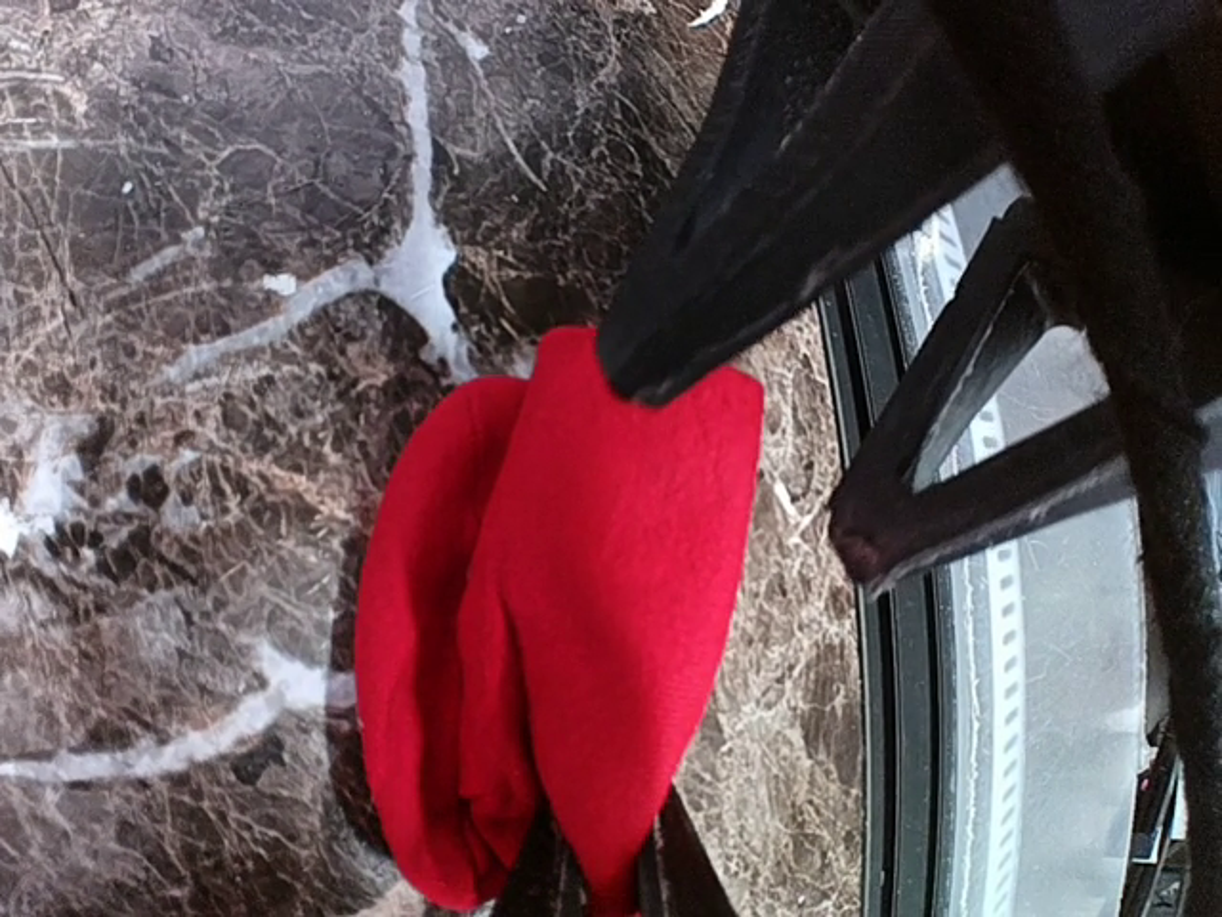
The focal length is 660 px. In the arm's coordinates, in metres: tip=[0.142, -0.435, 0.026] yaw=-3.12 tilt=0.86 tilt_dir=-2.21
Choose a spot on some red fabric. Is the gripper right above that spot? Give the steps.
Red fabric: at (548, 581)
Going straight down, the gripper lands at: (561, 784)
Offset right in the image ≈ -0.019 m
Offset up in the image ≈ 0.033 m
Image right, in the arm's axes = (cos(yaw), sin(yaw)) = (cos(-3.12), sin(-3.12)) = (-1.000, -0.022)
Image up, in the arm's axes = (-sin(yaw), cos(yaw)) = (0.022, -1.000)
Move = offset right · image right + offset up · image up = -0.019 · (-1.000, -0.022) + 0.033 · (0.022, -1.000) = (0.020, -0.033) m
Goal = tip + move = (0.142, -0.435) + (0.020, -0.033) = (0.162, -0.468) m
Distance to move = √(0.020² + (-0.033)²) = 0.039 m
Lined up (within 0.02 m)? 0.039 ≥ 0.02, so no
